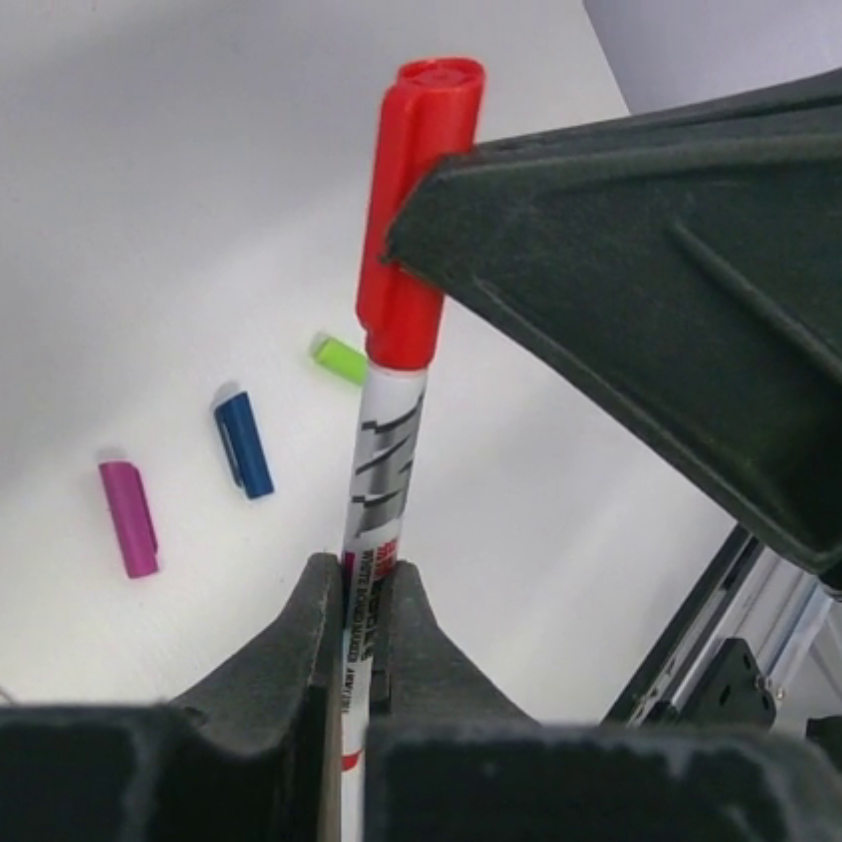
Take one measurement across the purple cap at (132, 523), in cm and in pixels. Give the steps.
Real size ~ 4.1 cm
Endpoints: (116, 461), (146, 575)
Size in the image = sqrt((146 - 116)**2 + (575 - 461)**2) = 118 px
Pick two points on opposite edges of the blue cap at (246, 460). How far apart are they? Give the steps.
Real size ~ 4.0 cm
Endpoints: (229, 398), (257, 498)
Size in the image = sqrt((257 - 229)**2 + (498 - 398)**2) = 104 px
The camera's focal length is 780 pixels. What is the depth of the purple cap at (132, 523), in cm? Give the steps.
Depth = focal length * real size / size in the image = 780 * 4.1 / 118 = 27.1 cm
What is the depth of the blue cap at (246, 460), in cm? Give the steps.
Depth = focal length * real size / size in the image = 780 * 4.0 / 104 = 30.0 cm
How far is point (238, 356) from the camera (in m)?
0.316
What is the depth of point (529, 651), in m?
0.398
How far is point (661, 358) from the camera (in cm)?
10.7
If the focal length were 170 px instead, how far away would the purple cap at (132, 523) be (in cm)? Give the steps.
Depth = focal length * real size / size in the image = 170 * 4.1 / 118 = 5.9 cm
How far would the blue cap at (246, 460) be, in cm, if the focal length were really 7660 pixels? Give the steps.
Depth = focal length * real size / size in the image = 7660 * 4.0 / 104 = 294.6 cm
